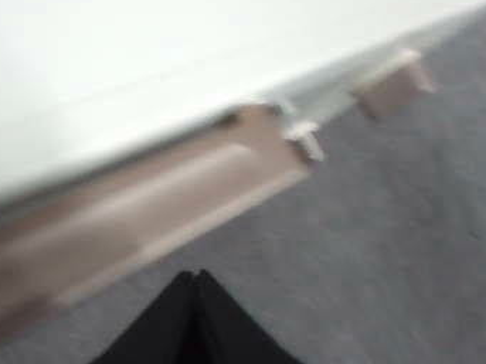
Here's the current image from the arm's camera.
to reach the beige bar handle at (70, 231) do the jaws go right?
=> Nope.
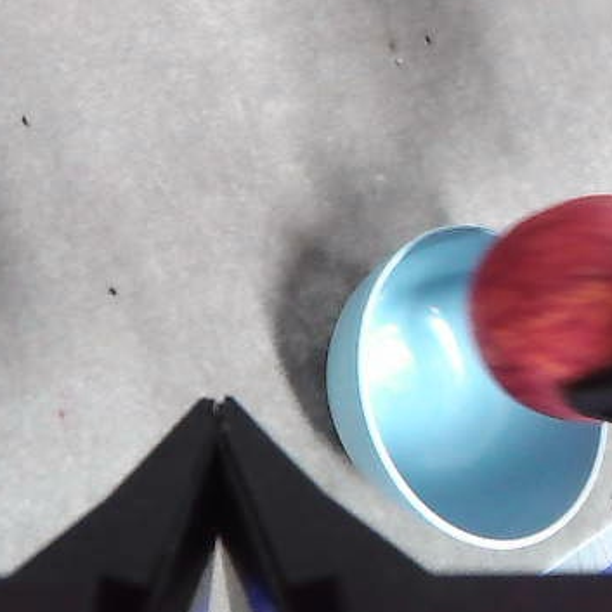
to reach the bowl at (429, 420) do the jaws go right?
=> Yep.
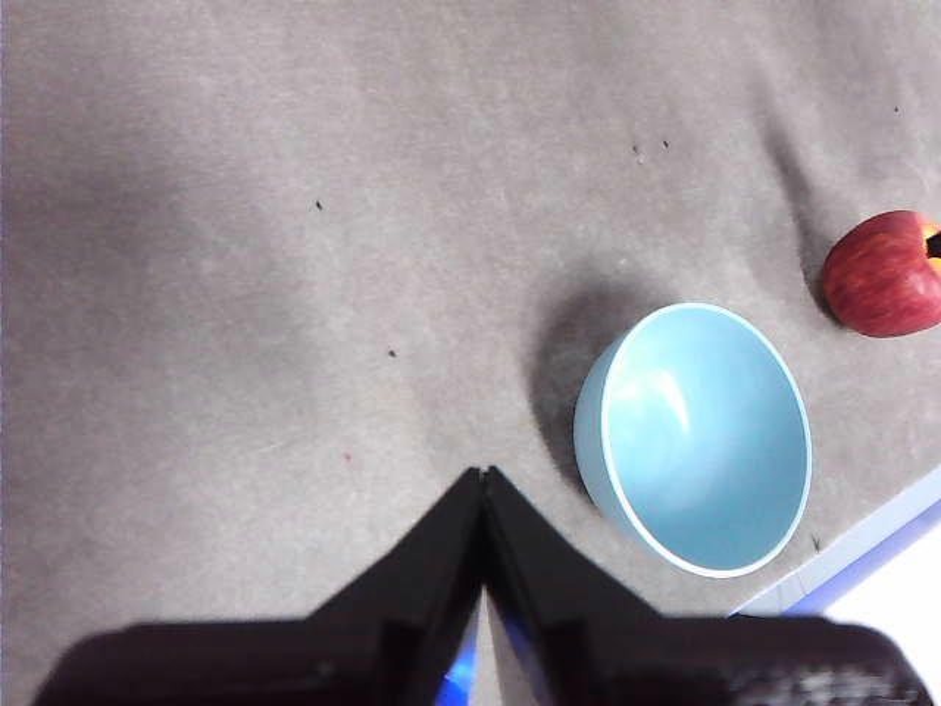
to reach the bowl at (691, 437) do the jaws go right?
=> Yep.
